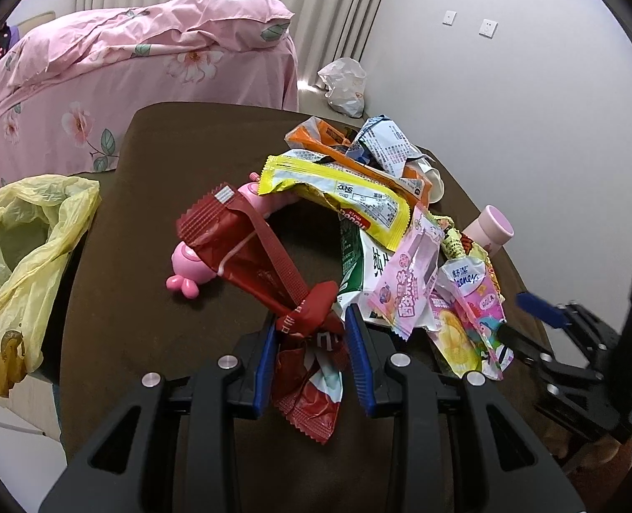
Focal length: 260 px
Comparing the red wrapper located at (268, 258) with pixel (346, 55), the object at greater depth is pixel (346, 55).
